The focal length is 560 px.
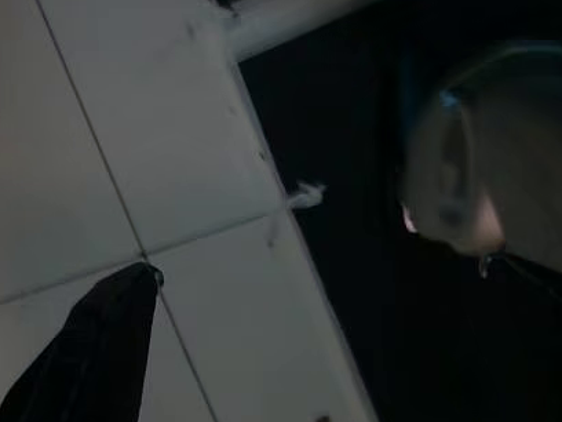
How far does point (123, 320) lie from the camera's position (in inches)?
3.53

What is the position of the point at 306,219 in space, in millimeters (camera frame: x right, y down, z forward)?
(26, 9, 589)

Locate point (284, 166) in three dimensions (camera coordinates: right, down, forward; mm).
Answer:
(3, -46, 574)

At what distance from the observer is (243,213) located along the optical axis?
22.42 inches

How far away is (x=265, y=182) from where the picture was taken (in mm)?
560

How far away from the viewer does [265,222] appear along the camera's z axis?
22.45 inches

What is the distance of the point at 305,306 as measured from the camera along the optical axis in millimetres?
591

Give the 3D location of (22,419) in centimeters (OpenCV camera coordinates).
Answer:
(-3.2, 2.6, 7.0)

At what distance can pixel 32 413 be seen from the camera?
2.78 inches

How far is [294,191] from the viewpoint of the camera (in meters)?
0.58

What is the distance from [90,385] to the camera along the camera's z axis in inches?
2.98

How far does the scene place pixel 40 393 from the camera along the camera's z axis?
7.3cm
